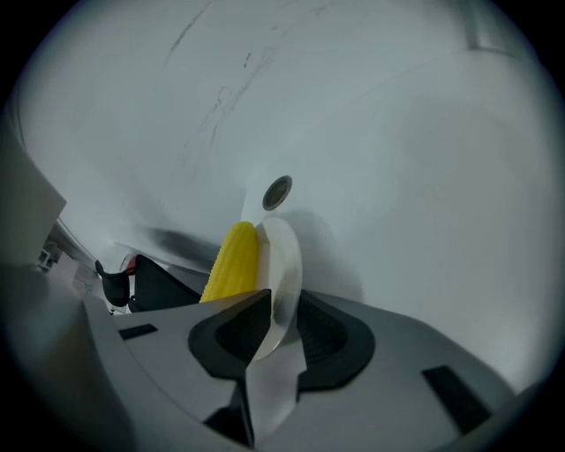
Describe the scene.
A gripper with black finger pads is seen up close, with a thin white curved item at its fingers and a yellow ear of corn beside it. Behind them is a large, smooth white surface with some dark scuff marks and a small round metallic fitting. A few black items sit off to the left.

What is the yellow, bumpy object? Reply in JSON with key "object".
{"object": "corn"}

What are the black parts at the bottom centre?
The gripper's finger pads

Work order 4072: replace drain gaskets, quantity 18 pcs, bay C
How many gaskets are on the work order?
18 pcs

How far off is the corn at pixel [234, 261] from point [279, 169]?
19.2 cm

